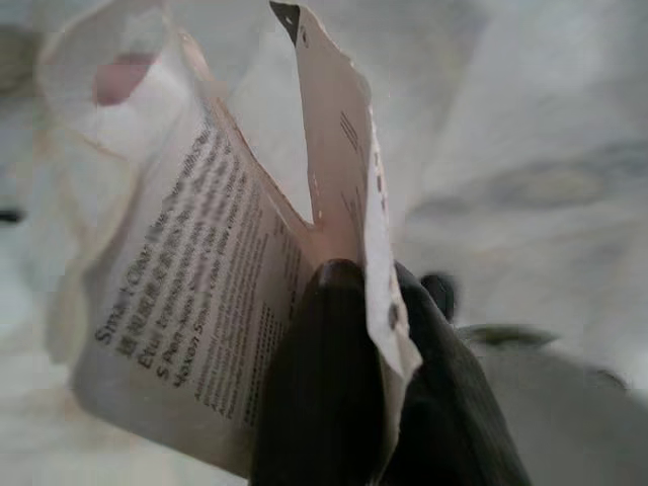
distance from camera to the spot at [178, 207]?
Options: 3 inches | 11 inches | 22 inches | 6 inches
3 inches
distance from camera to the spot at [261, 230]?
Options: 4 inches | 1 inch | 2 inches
4 inches
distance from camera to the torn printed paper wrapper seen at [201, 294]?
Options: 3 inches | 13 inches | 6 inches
3 inches
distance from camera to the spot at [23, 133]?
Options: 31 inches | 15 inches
31 inches
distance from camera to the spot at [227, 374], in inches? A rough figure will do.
3 inches
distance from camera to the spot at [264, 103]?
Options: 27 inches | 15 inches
27 inches
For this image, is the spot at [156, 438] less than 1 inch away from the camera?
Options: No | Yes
No
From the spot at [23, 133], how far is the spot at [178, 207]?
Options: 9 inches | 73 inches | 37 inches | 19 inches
37 inches
